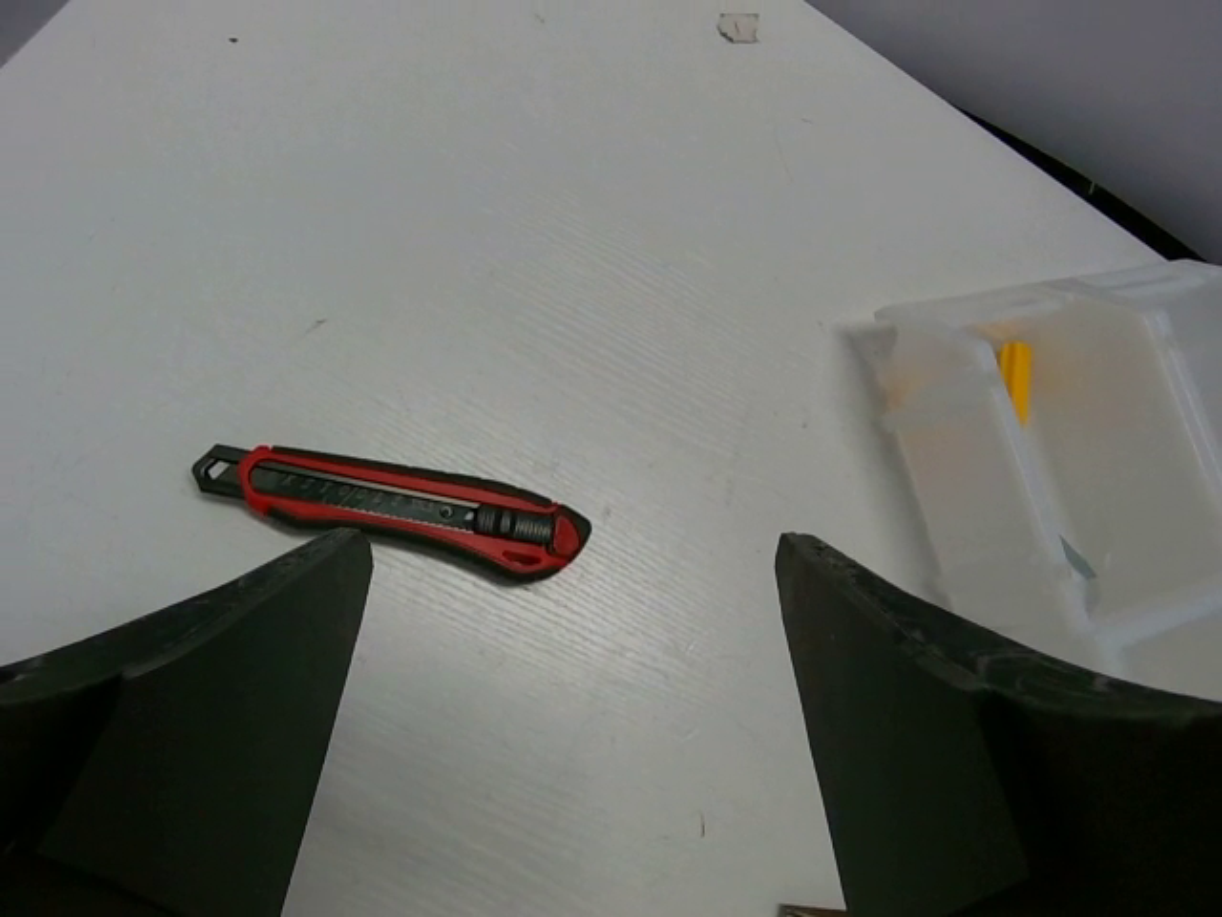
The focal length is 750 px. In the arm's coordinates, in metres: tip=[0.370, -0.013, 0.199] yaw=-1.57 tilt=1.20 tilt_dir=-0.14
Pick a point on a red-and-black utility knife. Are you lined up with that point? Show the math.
Red-and-black utility knife: at (503, 526)
Spot straight below the gripper: (441, 623)
Offset right in the picture: about 0.020 m
Offset up in the picture: about 0.038 m
Picture right, in the arm's axes = (cos(yaw), sin(yaw)) = (cos(-1.57), sin(-1.57)) = (0.001, -1.000)
Picture up, in the arm's axes = (-sin(yaw), cos(yaw)) = (1.000, 0.001)
Move = offset right * picture right + offset up * picture up = 0.020 * (0.001, -1.000) + 0.038 * (1.000, 0.001) = (0.038, -0.020) m
New position = tip + move = (0.370, -0.013) + (0.038, -0.020) = (0.408, -0.033) m
Length of the move = sqrt(0.038^2 + (-0.020)^2) = 0.043 m
Lined up (within 0.02 m)? 0.043 >= 0.02, so no
